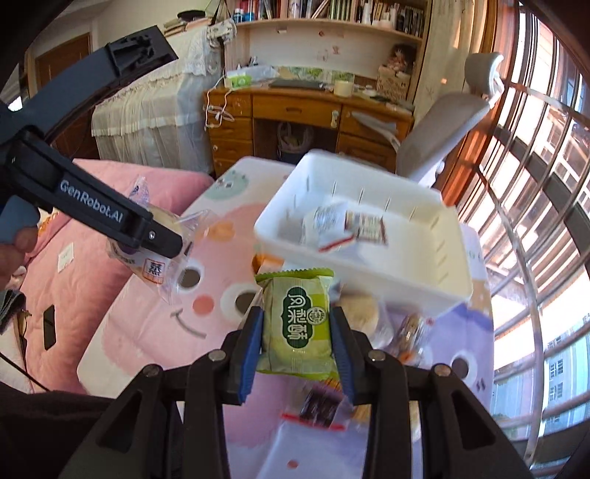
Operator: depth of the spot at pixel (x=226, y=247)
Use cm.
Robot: The depth is 37.8 cm.
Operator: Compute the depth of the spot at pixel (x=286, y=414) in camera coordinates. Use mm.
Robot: The spot at pixel (x=286, y=414) sits about 214 mm away.
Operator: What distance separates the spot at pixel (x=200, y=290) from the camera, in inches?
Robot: The depth is 12.7 in.
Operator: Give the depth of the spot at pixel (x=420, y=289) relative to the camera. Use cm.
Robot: Approximately 24.6 cm.
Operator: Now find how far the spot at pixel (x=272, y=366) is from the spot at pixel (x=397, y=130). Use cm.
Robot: Straight line: 112.1 cm.
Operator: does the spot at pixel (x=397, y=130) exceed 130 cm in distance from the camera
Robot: No
